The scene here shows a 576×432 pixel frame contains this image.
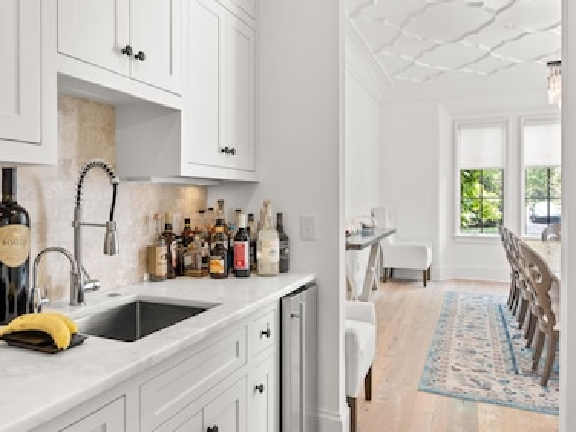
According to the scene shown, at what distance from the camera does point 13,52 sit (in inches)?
46.0

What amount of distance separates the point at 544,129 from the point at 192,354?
737cm

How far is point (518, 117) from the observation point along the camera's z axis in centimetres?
741

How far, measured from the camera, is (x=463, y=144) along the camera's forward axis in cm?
785

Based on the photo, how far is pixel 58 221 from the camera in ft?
5.58

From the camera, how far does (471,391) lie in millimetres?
3403

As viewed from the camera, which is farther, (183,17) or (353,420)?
(353,420)

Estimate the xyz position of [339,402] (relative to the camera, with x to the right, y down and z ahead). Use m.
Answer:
(0.24, 0.92, 2.45)

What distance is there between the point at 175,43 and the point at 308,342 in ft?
4.84

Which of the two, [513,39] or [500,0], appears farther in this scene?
[513,39]

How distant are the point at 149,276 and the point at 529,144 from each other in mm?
6840

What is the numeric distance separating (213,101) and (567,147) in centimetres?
150

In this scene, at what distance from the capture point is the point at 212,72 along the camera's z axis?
2.11 metres

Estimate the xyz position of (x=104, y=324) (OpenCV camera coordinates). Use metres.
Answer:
(-0.69, 0.40, 1.76)

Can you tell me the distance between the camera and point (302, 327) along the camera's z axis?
7.27 feet

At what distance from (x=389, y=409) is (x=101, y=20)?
270cm

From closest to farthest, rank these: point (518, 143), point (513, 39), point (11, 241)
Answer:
point (11, 241) < point (513, 39) < point (518, 143)

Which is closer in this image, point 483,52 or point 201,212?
point 201,212

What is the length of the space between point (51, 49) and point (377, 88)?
6452mm

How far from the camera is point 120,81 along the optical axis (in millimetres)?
1558

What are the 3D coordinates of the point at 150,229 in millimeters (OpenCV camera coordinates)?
(-647, 60, 2220)

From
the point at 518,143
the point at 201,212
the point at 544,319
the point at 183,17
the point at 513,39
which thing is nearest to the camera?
the point at 183,17

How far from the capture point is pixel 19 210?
1.41 metres
